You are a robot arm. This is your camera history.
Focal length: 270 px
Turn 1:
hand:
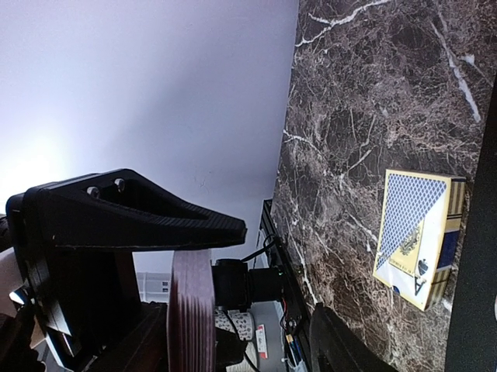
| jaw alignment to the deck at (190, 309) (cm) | left 1.4; up 2.7 |
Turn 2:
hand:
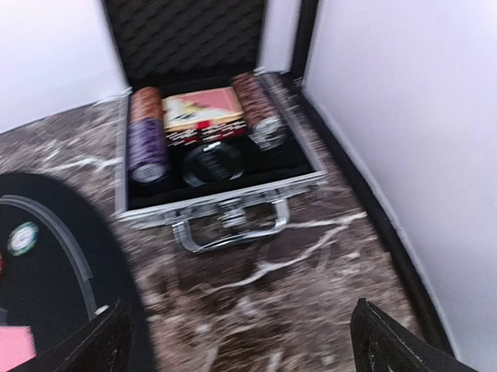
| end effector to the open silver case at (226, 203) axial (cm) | 14.9 |
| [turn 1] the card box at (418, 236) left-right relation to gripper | right |
